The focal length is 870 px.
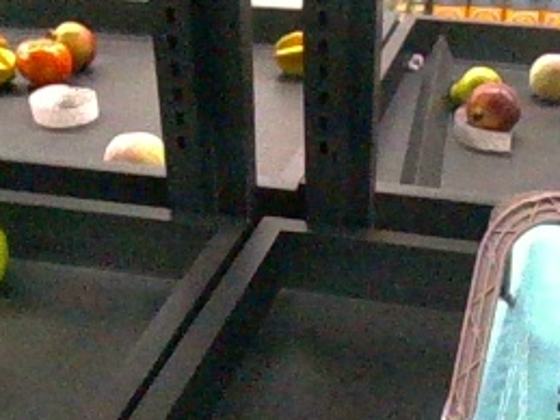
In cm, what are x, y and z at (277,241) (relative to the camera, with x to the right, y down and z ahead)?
(-0.1, 3.3, 88.4)

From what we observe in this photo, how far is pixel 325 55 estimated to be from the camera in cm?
82.3

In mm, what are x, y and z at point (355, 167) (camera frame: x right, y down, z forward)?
(76, -41, 866)

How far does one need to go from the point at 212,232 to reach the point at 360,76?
0.703ft

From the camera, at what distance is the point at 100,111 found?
4.567 ft

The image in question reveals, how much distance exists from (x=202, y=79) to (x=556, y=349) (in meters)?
0.43

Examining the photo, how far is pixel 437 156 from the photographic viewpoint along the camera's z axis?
1188 mm

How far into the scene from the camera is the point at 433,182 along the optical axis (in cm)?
110.7

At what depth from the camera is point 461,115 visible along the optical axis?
50.48 inches

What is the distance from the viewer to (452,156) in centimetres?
120.2

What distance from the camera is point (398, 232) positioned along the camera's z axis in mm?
873

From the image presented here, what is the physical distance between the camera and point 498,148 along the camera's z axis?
3.947ft

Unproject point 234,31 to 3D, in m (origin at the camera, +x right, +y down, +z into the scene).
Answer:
(-0.041, -0.166, 0.846)

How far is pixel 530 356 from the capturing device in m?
0.61
